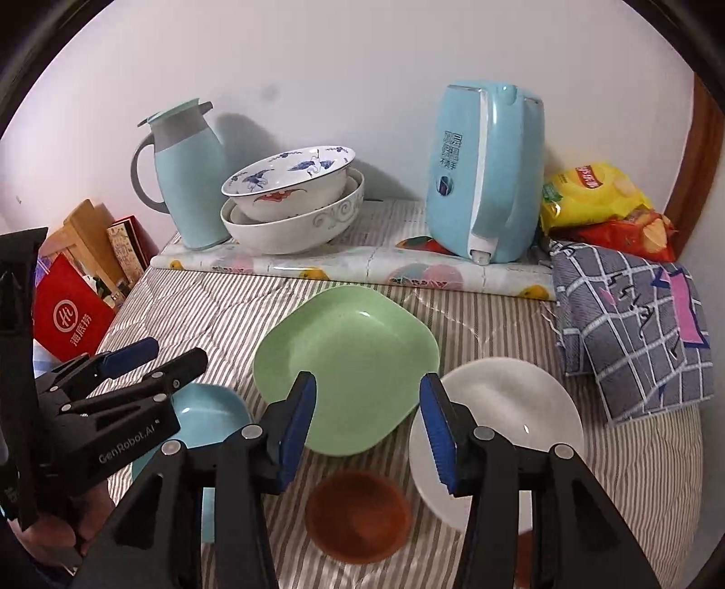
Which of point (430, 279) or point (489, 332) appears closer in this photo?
point (489, 332)

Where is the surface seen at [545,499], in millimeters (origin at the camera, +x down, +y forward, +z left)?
(50, 50, -47)

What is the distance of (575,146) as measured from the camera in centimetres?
27.8

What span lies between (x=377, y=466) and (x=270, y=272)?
246mm

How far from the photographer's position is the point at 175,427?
0.10 metres

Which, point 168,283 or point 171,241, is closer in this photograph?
point 168,283

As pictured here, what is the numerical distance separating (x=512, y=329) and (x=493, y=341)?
0.03 m

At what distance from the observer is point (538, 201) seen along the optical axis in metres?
0.26

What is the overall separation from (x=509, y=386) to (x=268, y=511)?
0.701 ft

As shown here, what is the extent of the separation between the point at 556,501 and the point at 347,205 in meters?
0.31

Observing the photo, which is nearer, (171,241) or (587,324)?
(587,324)

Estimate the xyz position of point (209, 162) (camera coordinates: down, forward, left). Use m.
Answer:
(-0.215, 0.318, 0.233)

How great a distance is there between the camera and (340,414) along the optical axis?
224 mm

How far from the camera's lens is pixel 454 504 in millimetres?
129

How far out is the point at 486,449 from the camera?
6.7 centimetres

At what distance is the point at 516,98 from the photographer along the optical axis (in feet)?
0.47

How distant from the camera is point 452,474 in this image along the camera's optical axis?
64mm

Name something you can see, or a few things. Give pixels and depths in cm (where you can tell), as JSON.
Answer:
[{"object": "green plate", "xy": [349, 367], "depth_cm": 25.2}, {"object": "checked cloth", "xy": [635, 326]}, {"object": "white bowl", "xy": [512, 412], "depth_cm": 18.2}, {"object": "small brown bowl", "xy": [358, 512], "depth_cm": 16.5}]
